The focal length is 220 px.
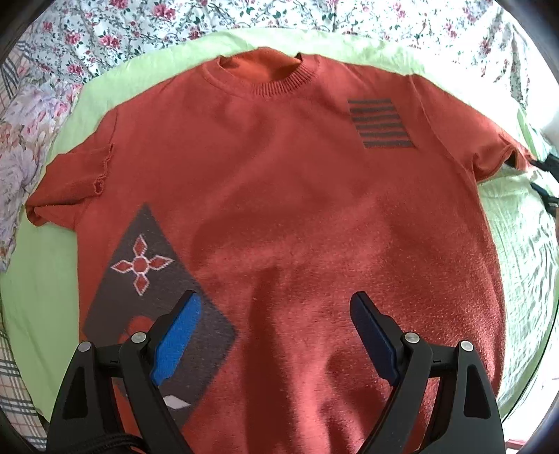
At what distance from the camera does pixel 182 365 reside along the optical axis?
140 millimetres

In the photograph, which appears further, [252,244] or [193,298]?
[252,244]

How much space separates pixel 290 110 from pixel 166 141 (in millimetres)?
146

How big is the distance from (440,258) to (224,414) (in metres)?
0.24

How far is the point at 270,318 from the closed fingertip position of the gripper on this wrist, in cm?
4.2

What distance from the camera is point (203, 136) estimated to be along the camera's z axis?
207mm

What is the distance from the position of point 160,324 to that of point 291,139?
201 mm

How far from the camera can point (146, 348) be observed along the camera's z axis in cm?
6.3

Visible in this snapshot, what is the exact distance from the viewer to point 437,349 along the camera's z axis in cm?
5.9

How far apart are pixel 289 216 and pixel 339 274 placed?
65mm

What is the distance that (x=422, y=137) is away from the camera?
202mm

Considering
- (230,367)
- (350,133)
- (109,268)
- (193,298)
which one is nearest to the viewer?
(193,298)

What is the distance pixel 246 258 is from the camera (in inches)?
6.83

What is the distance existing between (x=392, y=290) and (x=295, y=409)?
0.426 feet

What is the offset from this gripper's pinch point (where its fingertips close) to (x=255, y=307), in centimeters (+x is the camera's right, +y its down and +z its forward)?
(-1.6, 2.1, 3.3)

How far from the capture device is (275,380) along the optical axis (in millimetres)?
140

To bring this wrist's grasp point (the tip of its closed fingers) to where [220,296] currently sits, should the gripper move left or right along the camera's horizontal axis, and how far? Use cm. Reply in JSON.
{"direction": "left", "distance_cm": 4.4}

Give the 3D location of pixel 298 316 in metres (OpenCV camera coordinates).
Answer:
(0.018, 0.062, 0.160)

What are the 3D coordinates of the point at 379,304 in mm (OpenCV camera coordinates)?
(88, 58, 162)

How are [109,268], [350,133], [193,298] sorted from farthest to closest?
[350,133] > [109,268] > [193,298]

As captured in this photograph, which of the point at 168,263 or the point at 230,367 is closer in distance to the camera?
the point at 230,367

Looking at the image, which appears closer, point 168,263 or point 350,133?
point 168,263

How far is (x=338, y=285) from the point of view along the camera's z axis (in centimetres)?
16.8

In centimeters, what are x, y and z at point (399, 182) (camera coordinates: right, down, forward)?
(12.7, -5.6, 19.1)

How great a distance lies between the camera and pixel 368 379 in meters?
0.14

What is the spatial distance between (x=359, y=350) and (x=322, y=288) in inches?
2.44

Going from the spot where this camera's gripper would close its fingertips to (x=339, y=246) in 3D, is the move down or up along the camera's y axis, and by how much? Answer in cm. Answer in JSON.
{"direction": "up", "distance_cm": 2.7}
